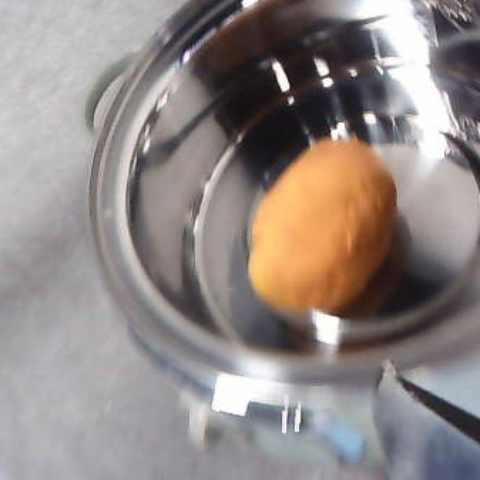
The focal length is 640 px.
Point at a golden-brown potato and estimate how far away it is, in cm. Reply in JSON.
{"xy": [322, 224], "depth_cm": 29.7}
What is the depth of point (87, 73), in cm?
57.6
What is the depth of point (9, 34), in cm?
65.6
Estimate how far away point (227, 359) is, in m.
0.261
